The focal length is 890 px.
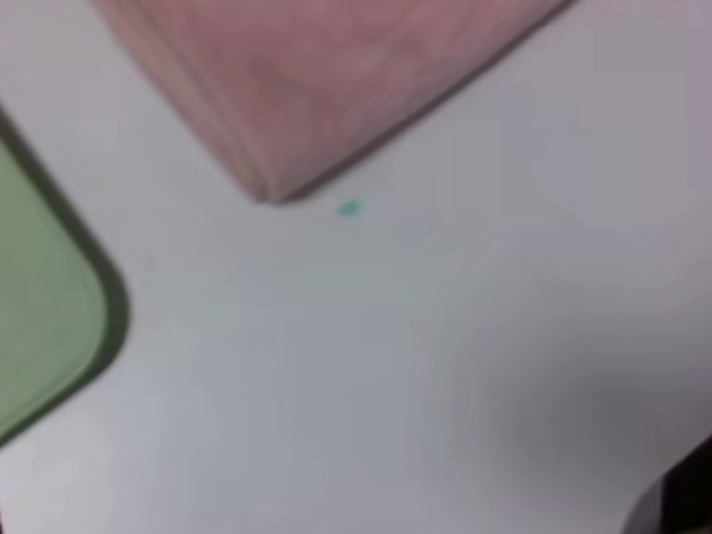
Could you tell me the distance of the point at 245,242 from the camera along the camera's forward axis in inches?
14.21

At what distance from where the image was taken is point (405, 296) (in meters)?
0.359

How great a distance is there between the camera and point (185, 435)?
355 mm

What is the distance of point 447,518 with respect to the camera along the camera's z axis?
1.155ft

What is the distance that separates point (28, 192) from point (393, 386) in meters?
0.168

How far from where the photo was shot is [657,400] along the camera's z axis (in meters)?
0.357

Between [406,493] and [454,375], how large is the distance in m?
0.051

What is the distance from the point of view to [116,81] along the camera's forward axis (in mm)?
366

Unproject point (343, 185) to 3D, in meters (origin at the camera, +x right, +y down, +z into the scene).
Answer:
(-0.005, -0.033, 0.363)

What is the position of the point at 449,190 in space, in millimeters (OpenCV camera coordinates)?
(38, -31, 363)

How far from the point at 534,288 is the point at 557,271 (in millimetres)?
12

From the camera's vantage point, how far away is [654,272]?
36.1 cm

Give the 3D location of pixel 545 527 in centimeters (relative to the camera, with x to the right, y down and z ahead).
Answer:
(7.4, 10.2, 35.2)

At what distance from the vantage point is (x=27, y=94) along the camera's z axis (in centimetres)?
36.6

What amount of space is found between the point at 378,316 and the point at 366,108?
0.083 meters

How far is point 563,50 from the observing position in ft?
1.202

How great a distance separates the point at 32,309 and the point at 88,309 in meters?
0.023

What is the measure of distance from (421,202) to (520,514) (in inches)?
5.11
